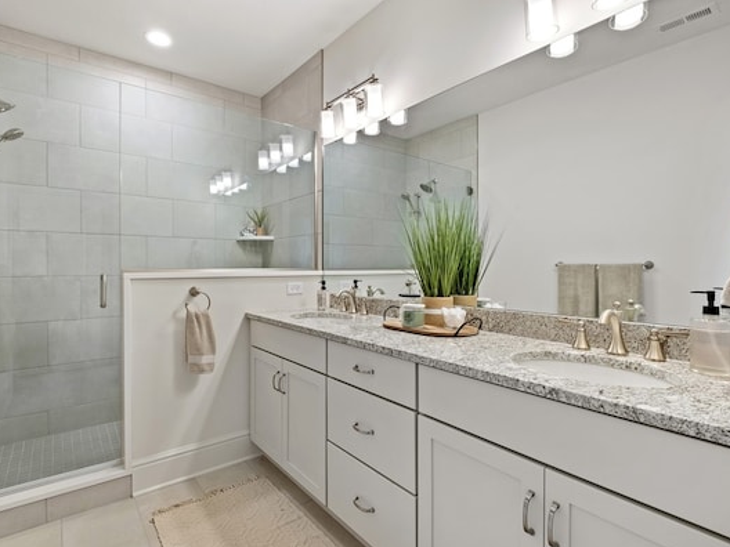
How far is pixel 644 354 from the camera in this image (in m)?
1.27

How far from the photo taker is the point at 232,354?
2279mm

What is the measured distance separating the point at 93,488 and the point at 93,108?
1.96 metres

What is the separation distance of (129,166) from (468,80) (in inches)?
75.5

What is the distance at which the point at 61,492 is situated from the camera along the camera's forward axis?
5.67 ft

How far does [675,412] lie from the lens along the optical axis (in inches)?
30.2

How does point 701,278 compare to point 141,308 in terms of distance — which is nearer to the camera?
point 701,278

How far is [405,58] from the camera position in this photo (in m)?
2.18

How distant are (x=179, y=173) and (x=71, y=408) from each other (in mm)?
1516

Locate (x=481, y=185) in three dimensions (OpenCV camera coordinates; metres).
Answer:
(0.49, -0.37, 1.75)

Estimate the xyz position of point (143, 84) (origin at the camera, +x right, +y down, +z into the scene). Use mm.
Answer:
(-1587, -1346, 2827)

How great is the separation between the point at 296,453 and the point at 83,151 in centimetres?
199

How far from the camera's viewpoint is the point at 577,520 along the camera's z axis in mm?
890

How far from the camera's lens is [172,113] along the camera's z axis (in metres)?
2.50

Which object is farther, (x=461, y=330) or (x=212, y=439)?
(x=212, y=439)

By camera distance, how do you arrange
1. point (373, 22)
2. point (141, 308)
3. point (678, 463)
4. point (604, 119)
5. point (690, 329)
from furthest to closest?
1. point (373, 22)
2. point (141, 308)
3. point (604, 119)
4. point (690, 329)
5. point (678, 463)

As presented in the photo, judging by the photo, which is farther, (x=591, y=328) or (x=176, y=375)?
(x=176, y=375)

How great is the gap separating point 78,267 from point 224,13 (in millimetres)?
1659

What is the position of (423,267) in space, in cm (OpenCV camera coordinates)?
(26, -3, 186)

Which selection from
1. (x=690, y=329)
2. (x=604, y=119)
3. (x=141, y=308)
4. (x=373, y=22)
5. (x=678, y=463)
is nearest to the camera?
(x=678, y=463)

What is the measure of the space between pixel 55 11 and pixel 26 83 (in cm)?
57

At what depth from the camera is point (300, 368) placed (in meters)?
1.82

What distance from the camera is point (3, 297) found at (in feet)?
6.61
